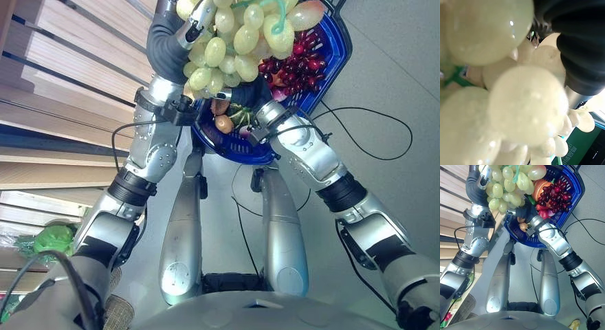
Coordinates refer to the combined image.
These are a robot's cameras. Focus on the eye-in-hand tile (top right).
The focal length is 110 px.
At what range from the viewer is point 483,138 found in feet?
0.176

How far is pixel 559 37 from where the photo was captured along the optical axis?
6.1 cm

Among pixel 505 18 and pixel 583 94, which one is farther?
pixel 583 94

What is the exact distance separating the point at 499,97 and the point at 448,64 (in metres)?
0.039

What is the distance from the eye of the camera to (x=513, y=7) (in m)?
0.048

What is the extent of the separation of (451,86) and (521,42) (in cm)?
5.2

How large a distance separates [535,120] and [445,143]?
0.135 feet

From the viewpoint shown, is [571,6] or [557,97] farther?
[557,97]

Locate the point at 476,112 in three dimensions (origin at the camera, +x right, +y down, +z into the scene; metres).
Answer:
(-0.023, 0.016, 0.058)

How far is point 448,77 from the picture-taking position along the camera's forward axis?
0.073 m

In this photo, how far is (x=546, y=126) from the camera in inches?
2.46

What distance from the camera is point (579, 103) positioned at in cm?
8.3

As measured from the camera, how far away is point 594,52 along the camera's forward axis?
0.046 m

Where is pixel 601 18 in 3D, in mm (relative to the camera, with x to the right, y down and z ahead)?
(28, -23, 37)

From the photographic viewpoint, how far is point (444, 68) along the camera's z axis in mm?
70

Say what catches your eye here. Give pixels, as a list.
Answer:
- grapes (524,103)
